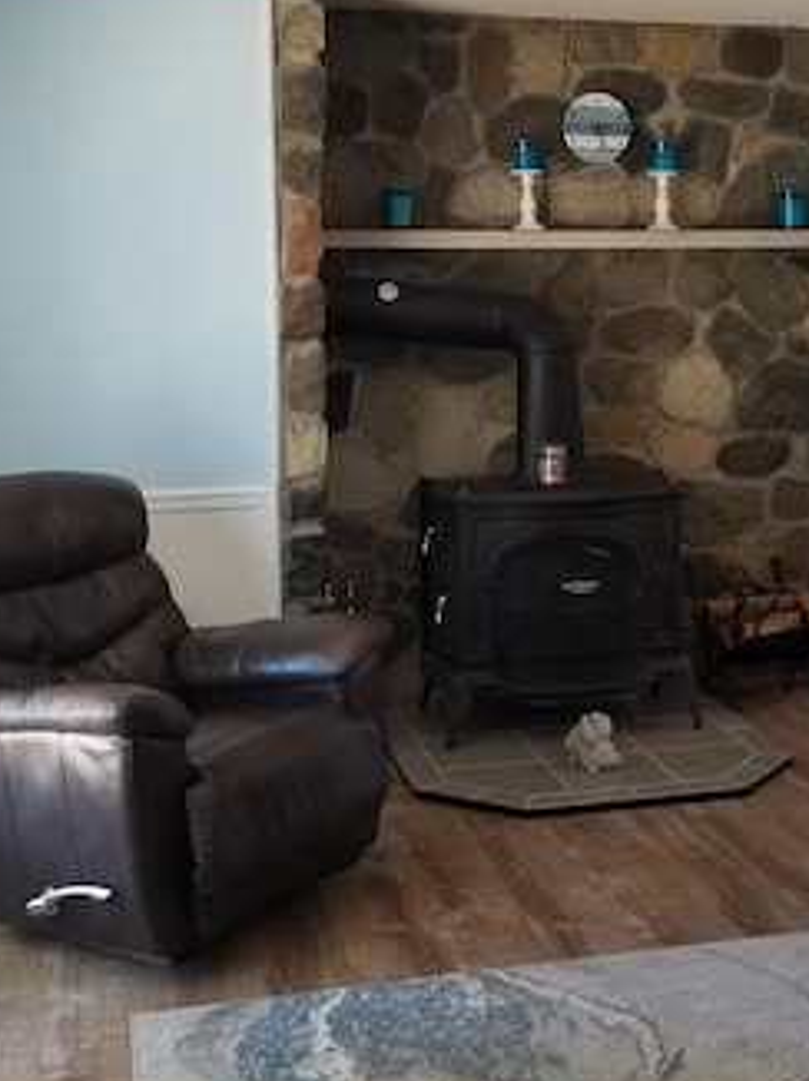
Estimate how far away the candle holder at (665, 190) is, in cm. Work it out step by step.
Endpoints: (665, 139), (662, 230)
Physical span ≈ 30.2 cm
Span in the image = sqrt((665 - 662)^2 + (230 - 139)^2) = 91 px
Focal length ≈ 1600 px
Distance = focal length * physical span / span in the image = 1600 * 30.2 / 91 = 531.0 cm
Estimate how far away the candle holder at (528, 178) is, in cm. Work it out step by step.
Endpoints: (527, 137), (528, 230)
Physical span ≈ 30.0 cm
Span in the image = sqrt((528 - 527)^2 + (230 - 137)^2) = 93 px
Distance = focal length * physical span / span in the image = 1600 * 30.0 / 93 = 516.1 cm
